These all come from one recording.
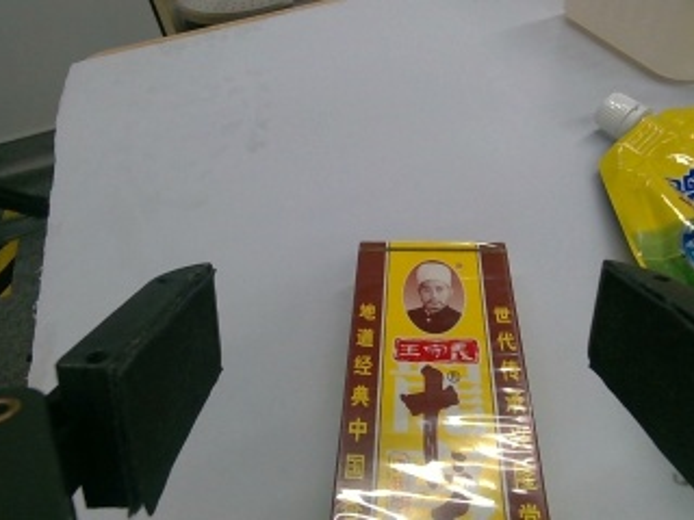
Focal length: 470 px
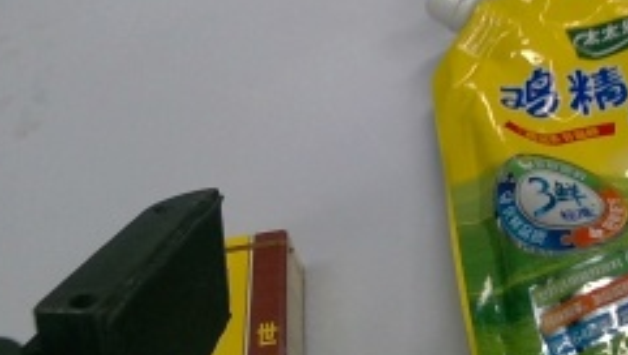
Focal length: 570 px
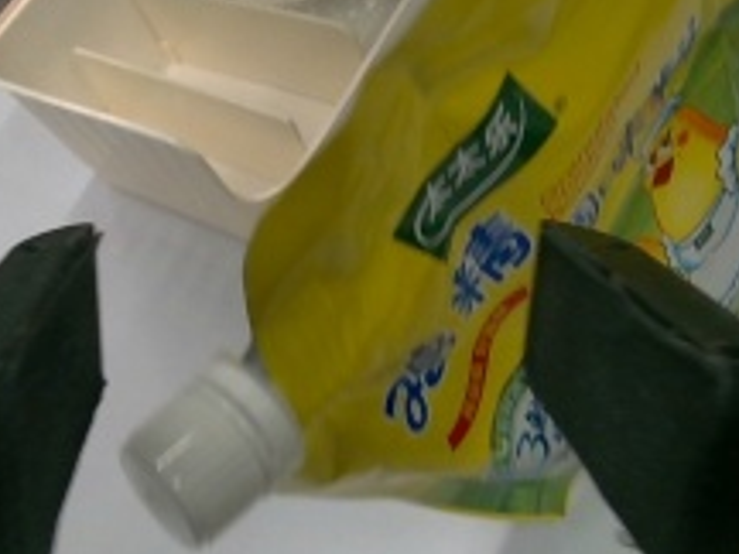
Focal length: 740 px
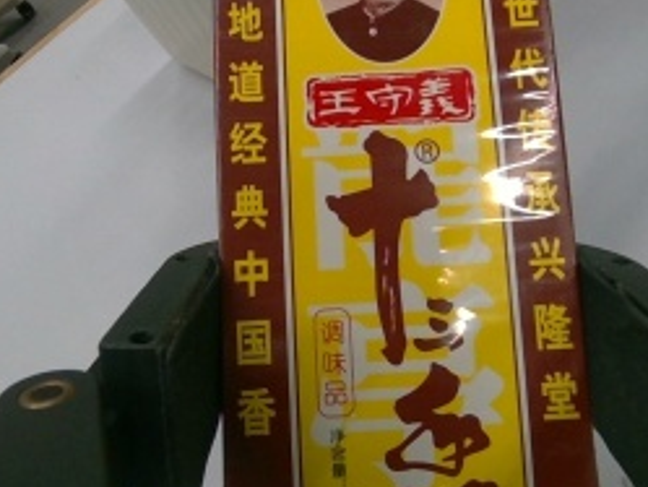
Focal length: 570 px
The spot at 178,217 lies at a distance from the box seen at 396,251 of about 18.3 cm.
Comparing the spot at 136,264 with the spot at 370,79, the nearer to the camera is the spot at 370,79.
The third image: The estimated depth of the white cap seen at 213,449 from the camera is 9.8 cm.
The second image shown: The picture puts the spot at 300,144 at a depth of 23.5 cm.
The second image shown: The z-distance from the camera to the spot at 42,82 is 30.3 cm.
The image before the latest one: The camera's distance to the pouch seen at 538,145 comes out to 14.1 cm.
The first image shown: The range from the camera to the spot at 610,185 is 22.0 cm.
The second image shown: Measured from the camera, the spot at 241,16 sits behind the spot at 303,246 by 10.6 cm.
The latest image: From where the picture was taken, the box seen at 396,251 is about 8.0 cm away.
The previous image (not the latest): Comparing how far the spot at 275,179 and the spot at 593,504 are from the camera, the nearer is the spot at 593,504.
